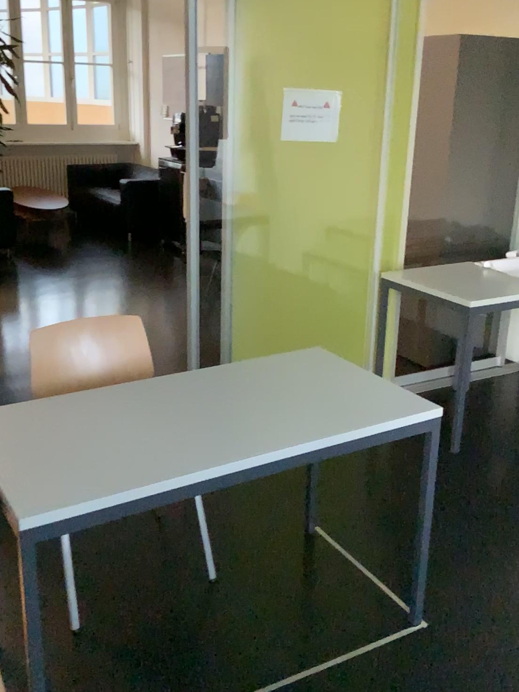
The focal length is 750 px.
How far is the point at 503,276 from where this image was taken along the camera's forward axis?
378 cm

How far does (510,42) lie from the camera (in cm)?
403

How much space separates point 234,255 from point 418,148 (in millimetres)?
1478

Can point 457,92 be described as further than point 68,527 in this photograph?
Yes

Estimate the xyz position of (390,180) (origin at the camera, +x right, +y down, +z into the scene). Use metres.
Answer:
(0.64, -0.81, 3.67)

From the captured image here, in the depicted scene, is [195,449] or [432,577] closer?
[195,449]

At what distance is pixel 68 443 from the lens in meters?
1.90

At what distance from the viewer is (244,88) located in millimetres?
3190

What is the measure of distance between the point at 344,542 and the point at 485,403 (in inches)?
63.5

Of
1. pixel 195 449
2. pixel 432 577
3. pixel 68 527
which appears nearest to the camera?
pixel 68 527

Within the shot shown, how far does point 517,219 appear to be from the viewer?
14.6 ft

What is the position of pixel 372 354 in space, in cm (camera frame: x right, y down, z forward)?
(60, 4, 399)

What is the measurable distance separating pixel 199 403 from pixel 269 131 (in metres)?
1.65

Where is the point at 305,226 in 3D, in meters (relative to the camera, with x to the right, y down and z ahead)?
(0.22, -0.57, 3.58)

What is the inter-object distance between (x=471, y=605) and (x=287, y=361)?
0.98 m

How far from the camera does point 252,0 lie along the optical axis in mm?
3090

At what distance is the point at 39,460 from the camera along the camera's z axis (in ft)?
5.92

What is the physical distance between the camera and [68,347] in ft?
8.27

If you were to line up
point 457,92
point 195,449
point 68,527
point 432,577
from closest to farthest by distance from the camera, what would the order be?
1. point 68,527
2. point 195,449
3. point 432,577
4. point 457,92

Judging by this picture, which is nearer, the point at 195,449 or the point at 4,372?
the point at 195,449

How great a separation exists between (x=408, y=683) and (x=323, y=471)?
124cm

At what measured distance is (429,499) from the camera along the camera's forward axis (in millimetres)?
2306

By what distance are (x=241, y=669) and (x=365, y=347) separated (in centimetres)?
208
